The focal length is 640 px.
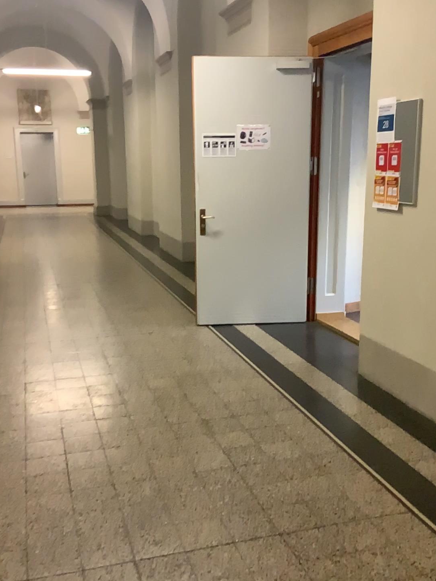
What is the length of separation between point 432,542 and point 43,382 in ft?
9.07

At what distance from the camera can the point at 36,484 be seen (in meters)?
3.04

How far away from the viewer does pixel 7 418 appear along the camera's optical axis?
3.80 m

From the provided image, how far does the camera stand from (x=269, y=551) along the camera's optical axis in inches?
100.0

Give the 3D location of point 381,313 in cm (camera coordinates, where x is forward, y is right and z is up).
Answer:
(422, 107, -15)

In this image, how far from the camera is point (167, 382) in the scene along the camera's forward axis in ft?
14.5

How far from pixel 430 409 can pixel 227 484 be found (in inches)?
56.3

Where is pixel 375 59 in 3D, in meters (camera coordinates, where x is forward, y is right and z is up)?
(4.03, 0.99, 1.45)

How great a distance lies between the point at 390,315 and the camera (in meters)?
4.14

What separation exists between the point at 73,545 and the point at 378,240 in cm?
262

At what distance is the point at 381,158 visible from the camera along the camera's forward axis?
3966 millimetres

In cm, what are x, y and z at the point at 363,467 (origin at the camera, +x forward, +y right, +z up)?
(322, 73, -88)

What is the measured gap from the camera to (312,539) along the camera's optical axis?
2615 millimetres

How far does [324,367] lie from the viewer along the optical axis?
15.3 ft

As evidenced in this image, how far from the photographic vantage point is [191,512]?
9.25 feet
